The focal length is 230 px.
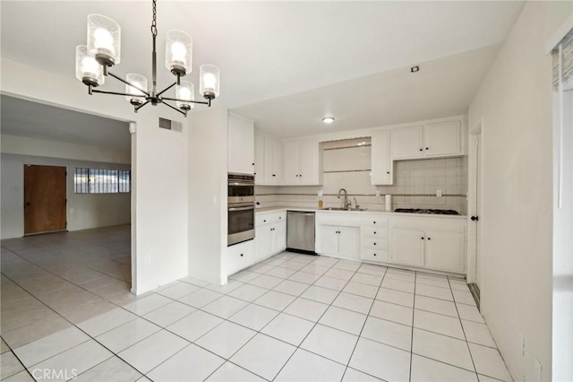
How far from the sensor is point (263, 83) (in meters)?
2.53

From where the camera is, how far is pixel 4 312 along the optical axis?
2.43 metres

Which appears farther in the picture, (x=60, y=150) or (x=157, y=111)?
(x=60, y=150)

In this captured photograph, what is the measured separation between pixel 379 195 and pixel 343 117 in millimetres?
1729

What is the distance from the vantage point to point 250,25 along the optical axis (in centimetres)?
163

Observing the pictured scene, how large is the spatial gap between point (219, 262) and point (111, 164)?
24.3ft

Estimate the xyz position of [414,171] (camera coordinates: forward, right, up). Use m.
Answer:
(4.09, 2.28, 0.34)

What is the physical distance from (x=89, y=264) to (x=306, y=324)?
13.4 ft

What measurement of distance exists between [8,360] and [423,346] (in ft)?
10.7

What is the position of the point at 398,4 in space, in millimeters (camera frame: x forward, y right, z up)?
(1428, 701, 1165)

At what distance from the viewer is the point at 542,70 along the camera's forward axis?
3.99 feet

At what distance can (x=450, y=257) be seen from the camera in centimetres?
332

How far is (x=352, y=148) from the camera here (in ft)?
15.4

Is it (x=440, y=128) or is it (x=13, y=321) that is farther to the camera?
(x=440, y=128)

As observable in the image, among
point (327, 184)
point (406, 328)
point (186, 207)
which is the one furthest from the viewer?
point (327, 184)

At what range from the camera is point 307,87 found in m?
2.52

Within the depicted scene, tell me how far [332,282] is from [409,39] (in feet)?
9.27

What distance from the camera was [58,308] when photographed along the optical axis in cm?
252

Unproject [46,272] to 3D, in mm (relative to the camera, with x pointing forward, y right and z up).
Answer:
(3629, -3814, -1285)

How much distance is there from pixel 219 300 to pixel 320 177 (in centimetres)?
311

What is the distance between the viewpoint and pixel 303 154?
4855 mm

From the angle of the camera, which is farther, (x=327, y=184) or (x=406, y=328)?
(x=327, y=184)

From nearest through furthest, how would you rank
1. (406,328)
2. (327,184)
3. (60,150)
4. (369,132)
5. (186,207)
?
1. (406,328)
2. (186,207)
3. (369,132)
4. (327,184)
5. (60,150)
